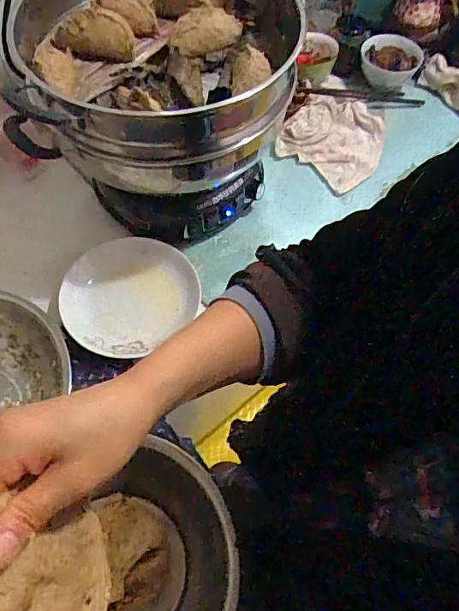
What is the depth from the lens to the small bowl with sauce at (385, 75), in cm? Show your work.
Edges: (360, 60), (423, 60)
Physical size across the view ≈ 12.3 cm
Size in pixels = 423 − 360 = 63 px
Focal length ≈ 490 px
Depth = focal length × physical size / size in pixels = 490 × 12.3 / 63 = 95.7 cm
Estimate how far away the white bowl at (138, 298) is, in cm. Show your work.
Edges: (58, 298), (201, 298)
Physical size across the view ≈ 20.8 cm
Size in pixels = 201 − 58 = 143 px
Depth = focal length × physical size / size in pixels = 490 × 20.8 / 143 = 71.3 cm
